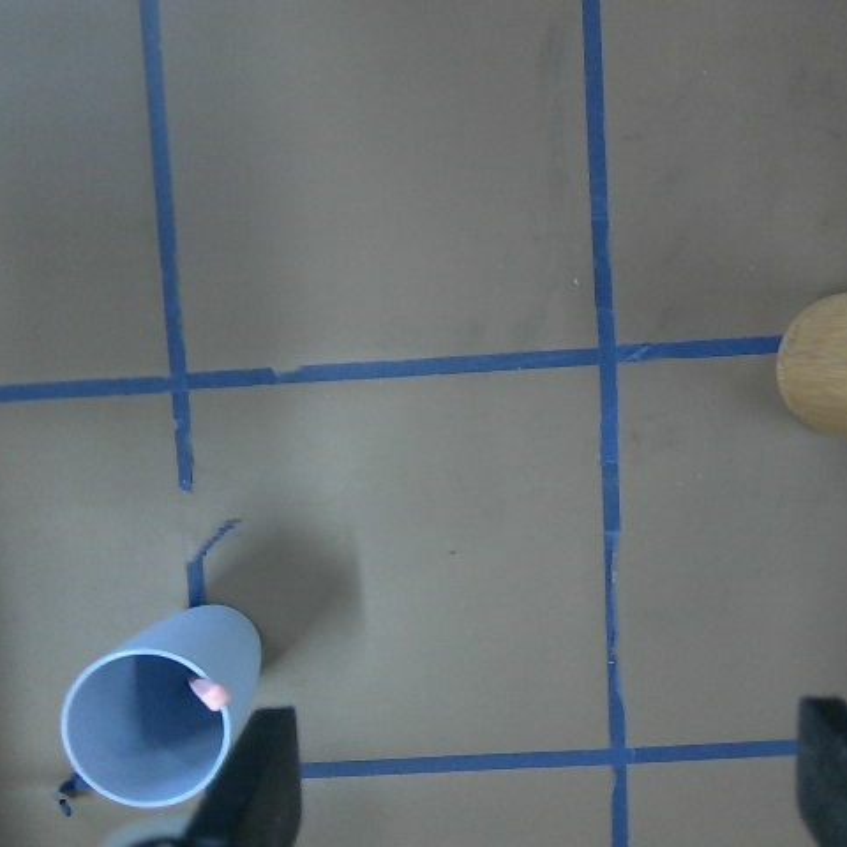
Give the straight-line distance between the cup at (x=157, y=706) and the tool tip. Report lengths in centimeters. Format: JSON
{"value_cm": 35.4}
